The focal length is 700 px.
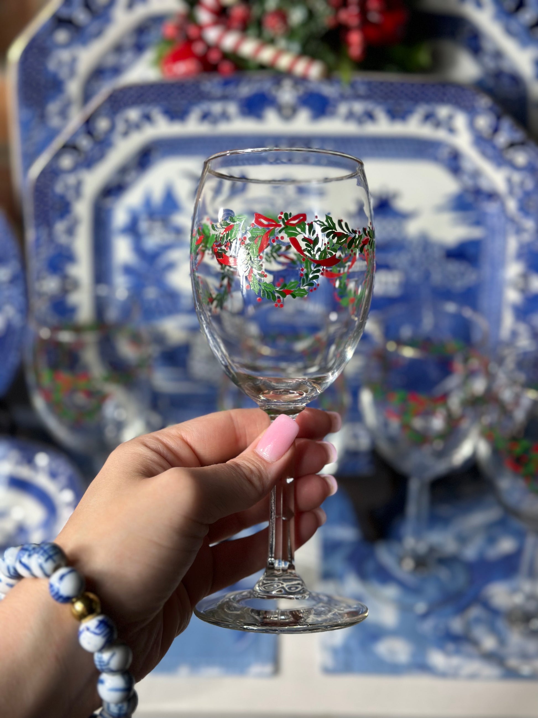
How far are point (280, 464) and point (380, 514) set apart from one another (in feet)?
1.53

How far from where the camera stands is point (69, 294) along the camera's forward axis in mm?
858

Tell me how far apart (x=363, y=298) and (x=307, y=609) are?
0.59 feet

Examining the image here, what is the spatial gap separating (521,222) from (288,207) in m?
0.53

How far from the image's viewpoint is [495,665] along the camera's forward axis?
1.95 ft

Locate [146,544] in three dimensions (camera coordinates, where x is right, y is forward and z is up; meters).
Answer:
(-0.06, 0.34, -0.09)

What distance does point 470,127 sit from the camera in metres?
0.79

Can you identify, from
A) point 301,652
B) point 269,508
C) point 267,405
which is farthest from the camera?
point 301,652

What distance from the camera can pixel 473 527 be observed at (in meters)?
0.81

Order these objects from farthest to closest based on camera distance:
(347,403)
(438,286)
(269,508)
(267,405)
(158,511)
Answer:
1. (438,286)
2. (347,403)
3. (269,508)
4. (267,405)
5. (158,511)

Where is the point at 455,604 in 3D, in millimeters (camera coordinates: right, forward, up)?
(181, 677, -238)

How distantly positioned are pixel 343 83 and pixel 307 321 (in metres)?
0.50

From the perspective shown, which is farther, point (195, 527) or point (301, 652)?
point (301, 652)

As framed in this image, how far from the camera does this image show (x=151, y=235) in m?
0.87

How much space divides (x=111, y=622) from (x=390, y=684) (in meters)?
0.33

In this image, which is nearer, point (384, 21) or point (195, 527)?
point (195, 527)

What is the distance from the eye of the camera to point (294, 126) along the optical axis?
81 cm

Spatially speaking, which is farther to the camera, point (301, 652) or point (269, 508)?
point (301, 652)

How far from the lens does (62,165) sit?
2.71 feet

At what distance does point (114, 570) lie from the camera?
336 mm

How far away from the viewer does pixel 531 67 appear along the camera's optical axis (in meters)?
0.82

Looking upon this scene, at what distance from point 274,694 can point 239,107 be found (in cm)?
61

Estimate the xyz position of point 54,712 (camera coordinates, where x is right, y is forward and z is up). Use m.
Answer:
(-0.10, 0.34, -0.17)
